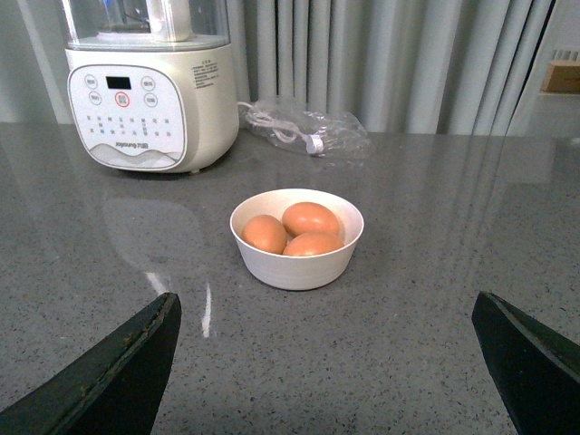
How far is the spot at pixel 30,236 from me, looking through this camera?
Approximately 0.385 m.

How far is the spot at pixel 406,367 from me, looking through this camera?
Approximately 0.247 m.

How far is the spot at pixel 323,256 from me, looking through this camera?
Approximately 0.281 m.

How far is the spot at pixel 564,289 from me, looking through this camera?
Approximately 0.318 m.

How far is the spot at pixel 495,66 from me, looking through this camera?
Approximately 0.648 m.

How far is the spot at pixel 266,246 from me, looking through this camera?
Approximately 0.312 m.

